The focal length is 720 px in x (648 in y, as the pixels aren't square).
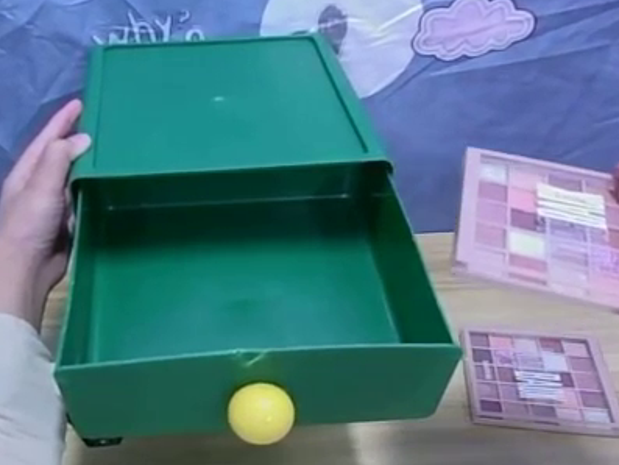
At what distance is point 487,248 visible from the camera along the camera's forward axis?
35.8 centimetres

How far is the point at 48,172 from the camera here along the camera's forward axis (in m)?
0.408

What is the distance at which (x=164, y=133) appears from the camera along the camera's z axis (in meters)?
0.452

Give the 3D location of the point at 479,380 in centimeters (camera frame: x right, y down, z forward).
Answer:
(12.8, 12.7, 56.2)

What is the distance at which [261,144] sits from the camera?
449mm

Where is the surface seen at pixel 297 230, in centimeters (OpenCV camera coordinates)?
(-0.9, -0.1, 47.4)

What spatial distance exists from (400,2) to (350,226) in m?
0.223

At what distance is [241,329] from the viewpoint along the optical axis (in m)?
0.410

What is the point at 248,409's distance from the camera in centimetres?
32.2

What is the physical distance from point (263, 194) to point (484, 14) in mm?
254

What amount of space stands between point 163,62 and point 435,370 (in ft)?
1.074

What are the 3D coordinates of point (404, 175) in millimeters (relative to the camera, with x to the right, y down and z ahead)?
(84, -55, 675)

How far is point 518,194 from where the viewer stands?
0.397 m

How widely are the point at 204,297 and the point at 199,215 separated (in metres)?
0.075

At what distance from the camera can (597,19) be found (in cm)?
61.6

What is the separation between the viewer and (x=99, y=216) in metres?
0.471

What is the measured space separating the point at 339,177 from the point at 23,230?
0.210 m
